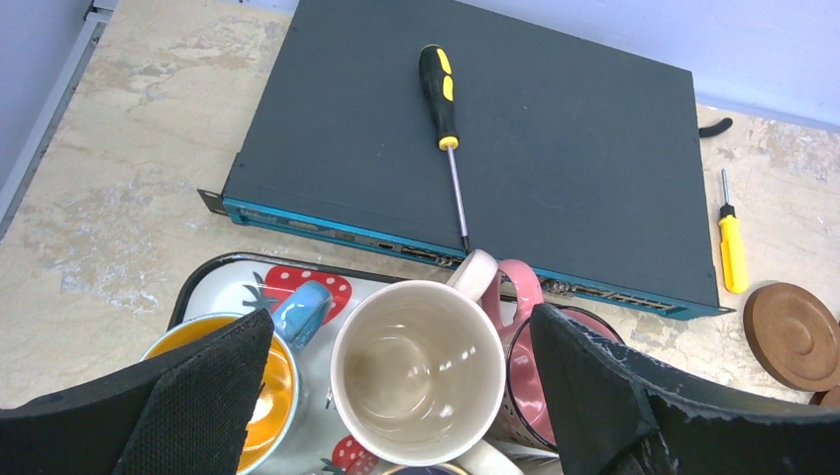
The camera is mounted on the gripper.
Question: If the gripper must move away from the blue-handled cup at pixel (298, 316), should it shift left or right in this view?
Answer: right

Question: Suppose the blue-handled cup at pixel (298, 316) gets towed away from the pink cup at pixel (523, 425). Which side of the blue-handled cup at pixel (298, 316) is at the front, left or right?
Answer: left

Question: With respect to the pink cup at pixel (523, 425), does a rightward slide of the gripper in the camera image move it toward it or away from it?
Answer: toward it

